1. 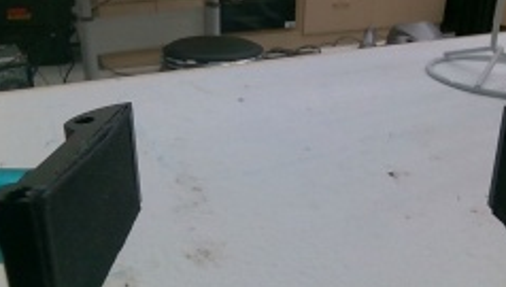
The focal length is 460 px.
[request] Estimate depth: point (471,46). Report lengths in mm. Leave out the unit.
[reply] 690
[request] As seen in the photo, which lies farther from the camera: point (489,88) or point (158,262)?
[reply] point (489,88)
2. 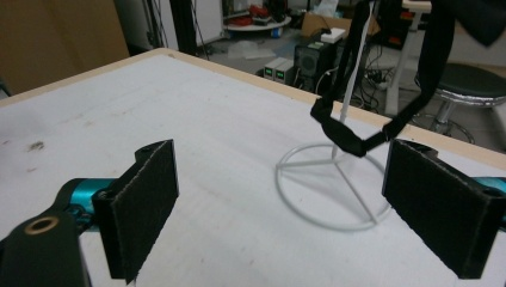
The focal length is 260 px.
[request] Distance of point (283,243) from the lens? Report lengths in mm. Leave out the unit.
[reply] 248
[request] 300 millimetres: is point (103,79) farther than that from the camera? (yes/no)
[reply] yes
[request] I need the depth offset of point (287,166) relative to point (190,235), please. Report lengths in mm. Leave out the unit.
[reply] 72
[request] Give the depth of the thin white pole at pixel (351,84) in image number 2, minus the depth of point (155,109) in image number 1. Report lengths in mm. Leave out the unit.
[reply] -172
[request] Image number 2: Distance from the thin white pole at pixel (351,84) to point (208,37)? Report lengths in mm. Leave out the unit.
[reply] 2663
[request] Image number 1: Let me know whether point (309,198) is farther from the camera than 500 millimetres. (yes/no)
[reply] no
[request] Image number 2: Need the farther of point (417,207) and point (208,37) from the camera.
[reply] point (208,37)
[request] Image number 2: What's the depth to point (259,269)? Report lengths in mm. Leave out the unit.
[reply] 229
